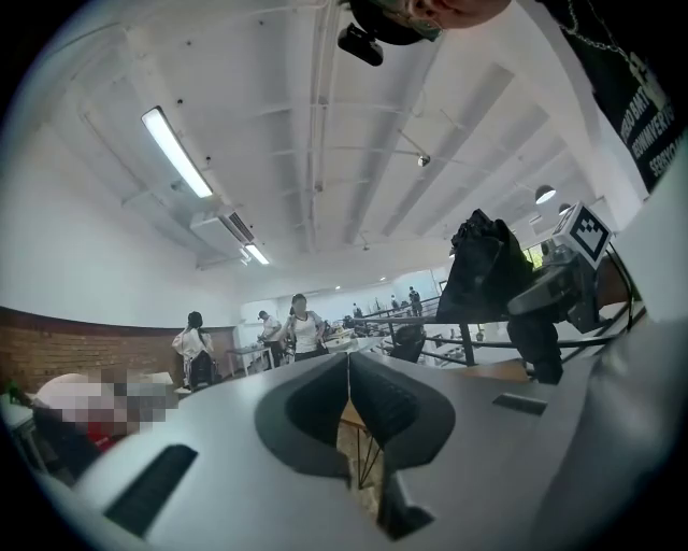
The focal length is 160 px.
1. Distance between the spot at (415, 267) and the spot at (414, 163) please
Answer in m. Digits only.
3.54
2. How far back from the lens is the spot at (217, 151)? Answer in m. Digits only.
1.37
3. Where along the depth axis is the spot at (245, 294), counting from the camera? Answer in m. Digits only.
4.46
4. I'd like to know how much farther the spot at (201, 310) is than the spot at (340, 342) from where the camera is. Answer in m. Digits only.
0.43
5. How far is it from the spot at (296, 200) over to the spot at (245, 294)? Answer in m. Digits only.
3.35
6. From this vantage point, how far off is the spot at (414, 163)? Answer in m. Digits only.
2.55
7. Depth-wise, the spot at (415, 267) or the spot at (296, 200): which comes first?
spot at (296, 200)
8. The spot at (340, 342) to the spot at (217, 151), how far? Answer in m. Digits only.
3.10
